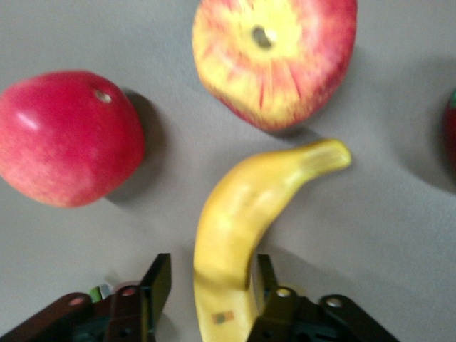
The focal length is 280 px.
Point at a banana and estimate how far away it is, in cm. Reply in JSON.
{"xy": [254, 192], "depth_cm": 14.2}
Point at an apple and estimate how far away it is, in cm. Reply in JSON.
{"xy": [72, 135], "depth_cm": 13.3}
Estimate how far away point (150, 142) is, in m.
0.191
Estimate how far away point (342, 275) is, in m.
0.169
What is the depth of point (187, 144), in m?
0.184
